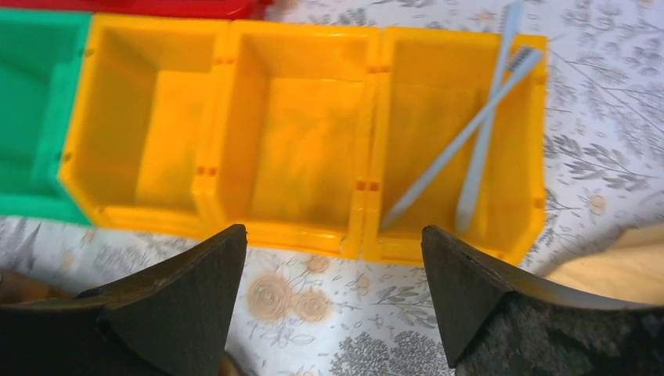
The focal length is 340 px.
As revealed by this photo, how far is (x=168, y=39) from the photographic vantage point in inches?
11.18

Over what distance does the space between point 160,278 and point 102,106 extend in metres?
0.268

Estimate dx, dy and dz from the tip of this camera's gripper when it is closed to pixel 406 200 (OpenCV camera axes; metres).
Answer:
(0.061, -0.011, 0.136)

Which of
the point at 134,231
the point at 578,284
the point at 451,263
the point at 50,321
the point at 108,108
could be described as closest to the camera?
the point at 50,321

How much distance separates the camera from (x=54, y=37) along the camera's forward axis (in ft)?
0.998

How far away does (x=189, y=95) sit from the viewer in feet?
1.130

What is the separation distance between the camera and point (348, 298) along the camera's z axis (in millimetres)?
307

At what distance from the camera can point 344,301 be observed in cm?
30.6

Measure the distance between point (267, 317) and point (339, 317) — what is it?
67mm

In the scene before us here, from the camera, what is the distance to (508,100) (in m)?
0.269

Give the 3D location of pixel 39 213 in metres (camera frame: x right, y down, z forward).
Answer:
(-0.271, 0.020, 0.307)

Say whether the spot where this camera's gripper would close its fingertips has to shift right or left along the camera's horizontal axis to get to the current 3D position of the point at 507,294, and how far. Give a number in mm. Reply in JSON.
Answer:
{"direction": "right", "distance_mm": 40}

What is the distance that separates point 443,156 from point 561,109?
13.9 centimetres

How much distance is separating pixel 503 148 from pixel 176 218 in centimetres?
27.7

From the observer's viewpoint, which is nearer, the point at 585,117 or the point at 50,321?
the point at 50,321

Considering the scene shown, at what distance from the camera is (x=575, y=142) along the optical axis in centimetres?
30.5

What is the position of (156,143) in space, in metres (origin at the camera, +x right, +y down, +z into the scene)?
(-0.181, -0.049, 0.341)

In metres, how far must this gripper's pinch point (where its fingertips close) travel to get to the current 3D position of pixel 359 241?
0.110

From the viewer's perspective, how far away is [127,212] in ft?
0.949

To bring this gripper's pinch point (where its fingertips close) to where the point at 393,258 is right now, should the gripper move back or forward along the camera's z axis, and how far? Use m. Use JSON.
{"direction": "forward", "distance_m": 0.120}

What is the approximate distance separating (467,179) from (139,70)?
318 mm

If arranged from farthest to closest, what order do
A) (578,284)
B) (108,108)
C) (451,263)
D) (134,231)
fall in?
(134,231) → (108,108) → (578,284) → (451,263)

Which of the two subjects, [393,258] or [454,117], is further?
[454,117]

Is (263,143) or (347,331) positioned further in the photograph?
(263,143)

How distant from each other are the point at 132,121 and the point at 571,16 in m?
0.433

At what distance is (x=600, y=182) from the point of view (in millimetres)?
298

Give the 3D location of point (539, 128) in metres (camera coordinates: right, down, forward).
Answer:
(0.142, -0.044, 0.234)
